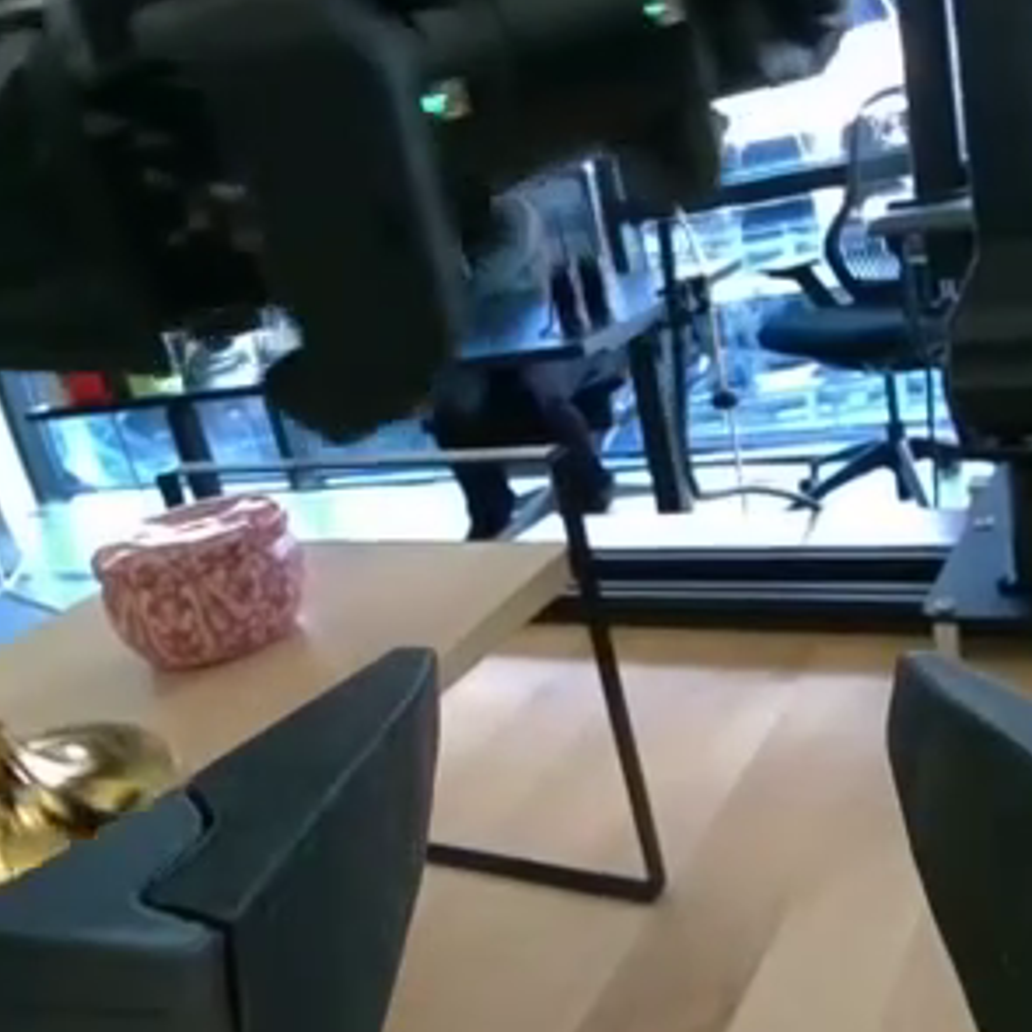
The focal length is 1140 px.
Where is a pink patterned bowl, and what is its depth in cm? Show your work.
Position in the image: (201, 578)
Edge pixels: (108, 616), (297, 553)
Span in pixels = √((297 − 108)² + (616 − 553)²) = 199 px
Real span ≈ 6.1 cm
Distance = focal length × real span / span in pixels = 1140 × 6.1 / 199 = 34.9 cm
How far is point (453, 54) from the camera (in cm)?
21.5
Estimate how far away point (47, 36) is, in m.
0.18
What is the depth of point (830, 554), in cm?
66.1
